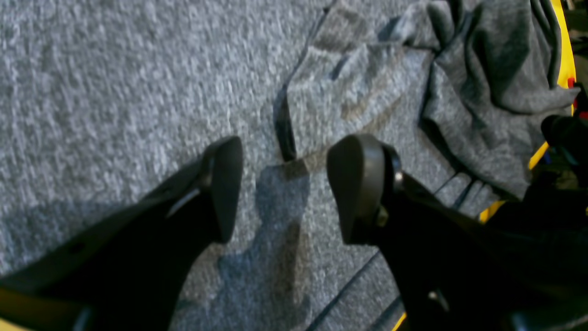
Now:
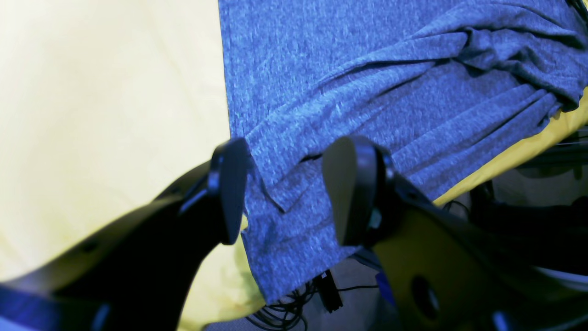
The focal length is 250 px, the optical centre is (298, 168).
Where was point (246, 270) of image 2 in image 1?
out of view
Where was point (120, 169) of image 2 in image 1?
out of view
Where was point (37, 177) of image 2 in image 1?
out of view
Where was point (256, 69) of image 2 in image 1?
out of view
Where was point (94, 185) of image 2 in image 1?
out of view
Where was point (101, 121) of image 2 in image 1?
out of view
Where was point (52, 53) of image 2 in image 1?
out of view
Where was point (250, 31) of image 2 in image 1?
out of view
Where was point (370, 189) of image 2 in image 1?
on the gripper
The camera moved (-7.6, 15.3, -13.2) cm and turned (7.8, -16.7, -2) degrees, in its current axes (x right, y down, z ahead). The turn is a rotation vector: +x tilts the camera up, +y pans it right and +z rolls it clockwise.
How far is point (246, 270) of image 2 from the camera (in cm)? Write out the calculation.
In image 1: out of view, so can't triangulate
Depth by eye ≈ 22.5 cm
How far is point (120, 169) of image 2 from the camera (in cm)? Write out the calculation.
In image 1: out of view, so can't triangulate
Depth by eye ≈ 20.4 cm
